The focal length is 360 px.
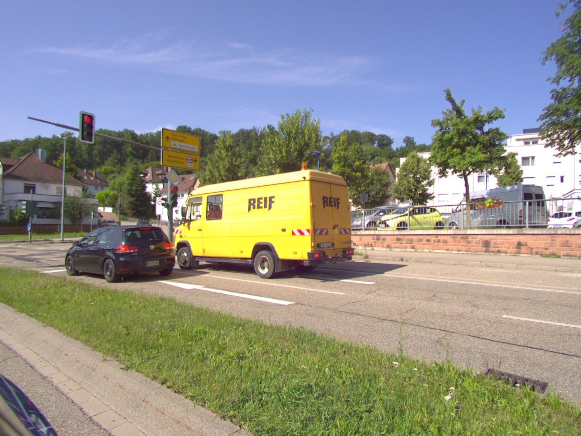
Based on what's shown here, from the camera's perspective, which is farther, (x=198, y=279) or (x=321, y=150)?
(x=321, y=150)

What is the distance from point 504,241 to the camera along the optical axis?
13364 mm

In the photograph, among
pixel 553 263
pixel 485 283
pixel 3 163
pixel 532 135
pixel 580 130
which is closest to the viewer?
pixel 485 283

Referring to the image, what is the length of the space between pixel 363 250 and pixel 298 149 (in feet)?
31.6

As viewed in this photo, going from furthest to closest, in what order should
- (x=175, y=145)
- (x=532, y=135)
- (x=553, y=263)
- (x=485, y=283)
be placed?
1. (x=532, y=135)
2. (x=175, y=145)
3. (x=553, y=263)
4. (x=485, y=283)

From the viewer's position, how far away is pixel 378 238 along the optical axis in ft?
55.1

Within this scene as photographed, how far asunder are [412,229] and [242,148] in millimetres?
19511

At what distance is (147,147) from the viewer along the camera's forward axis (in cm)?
1870

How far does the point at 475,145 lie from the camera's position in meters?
16.1

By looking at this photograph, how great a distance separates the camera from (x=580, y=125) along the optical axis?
994 inches

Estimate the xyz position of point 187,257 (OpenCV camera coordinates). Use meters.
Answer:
(-3.35, 1.25, 11.95)

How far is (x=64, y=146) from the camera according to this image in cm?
3315

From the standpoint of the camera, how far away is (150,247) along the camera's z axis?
979 cm

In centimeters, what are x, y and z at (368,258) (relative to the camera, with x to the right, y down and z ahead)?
(300, 151, 1390)

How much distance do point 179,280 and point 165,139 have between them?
37.4 ft

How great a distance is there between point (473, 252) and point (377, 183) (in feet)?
122

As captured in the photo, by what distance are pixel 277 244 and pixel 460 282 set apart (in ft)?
15.2

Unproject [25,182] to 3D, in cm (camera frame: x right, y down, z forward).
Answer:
(-3753, -482, 5266)

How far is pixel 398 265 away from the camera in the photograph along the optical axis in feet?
39.8

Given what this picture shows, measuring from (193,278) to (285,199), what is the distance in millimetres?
3390

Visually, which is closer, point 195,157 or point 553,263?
point 553,263

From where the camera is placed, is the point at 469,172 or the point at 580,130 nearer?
the point at 469,172

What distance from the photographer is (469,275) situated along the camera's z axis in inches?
376
